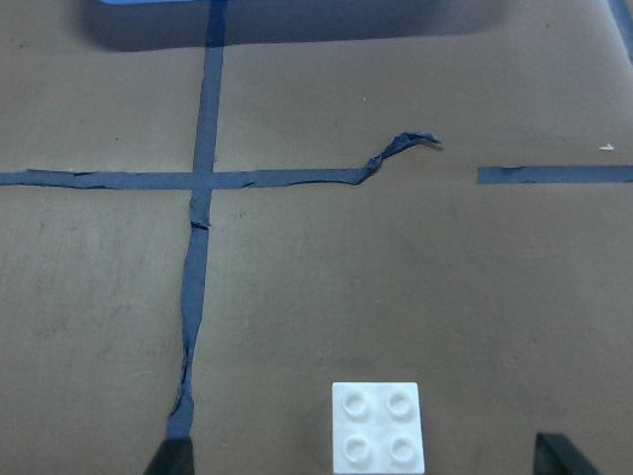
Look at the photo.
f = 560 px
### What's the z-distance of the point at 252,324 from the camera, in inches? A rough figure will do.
Approx. 9 in.

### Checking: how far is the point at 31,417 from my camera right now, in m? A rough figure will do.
Approx. 0.22 m.

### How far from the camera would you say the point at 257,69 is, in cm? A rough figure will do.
Approx. 31 cm.

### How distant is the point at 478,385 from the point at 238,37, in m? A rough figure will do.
Approx. 0.23 m.

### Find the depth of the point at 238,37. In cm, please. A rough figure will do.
Approx. 32 cm.

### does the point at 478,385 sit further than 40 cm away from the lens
No.

